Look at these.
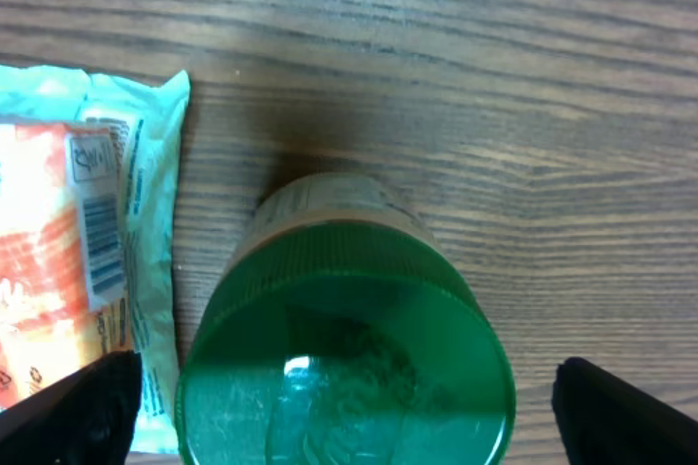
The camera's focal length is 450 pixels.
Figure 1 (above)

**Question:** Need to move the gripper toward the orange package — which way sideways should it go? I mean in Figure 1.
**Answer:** left

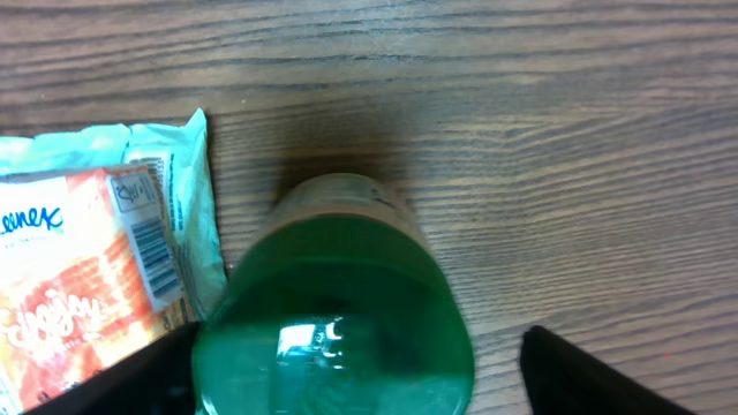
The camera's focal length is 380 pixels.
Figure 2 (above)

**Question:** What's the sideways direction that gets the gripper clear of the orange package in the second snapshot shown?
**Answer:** right

